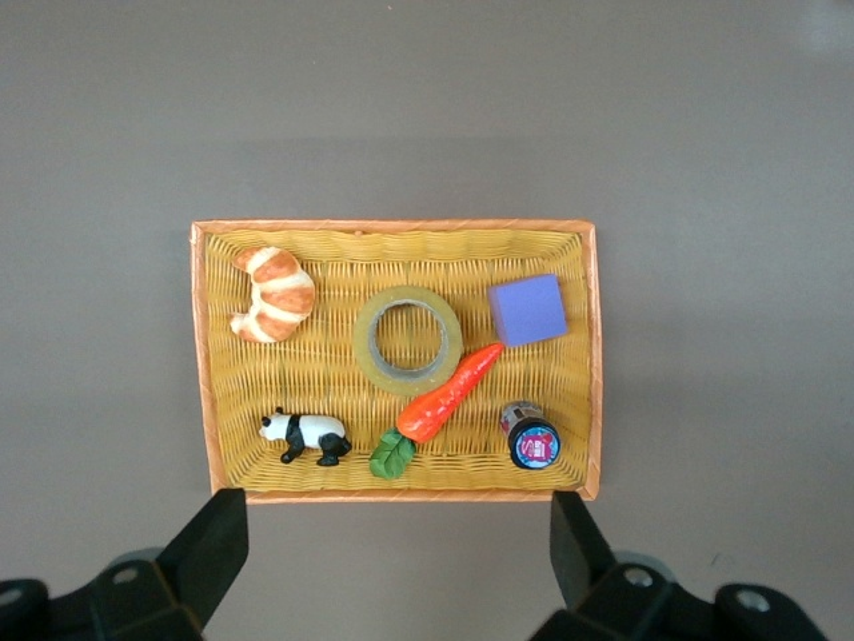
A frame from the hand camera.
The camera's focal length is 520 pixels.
What lateral offset do the fingertips have to make up to be aligned with the basket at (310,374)? Report lengths in m.
Left: 0.124 metres

What's the depth of the tape in this frame? Report lengths in m.
0.526 metres

Give me the depth of the basket. Report lengths in m.
0.570 metres

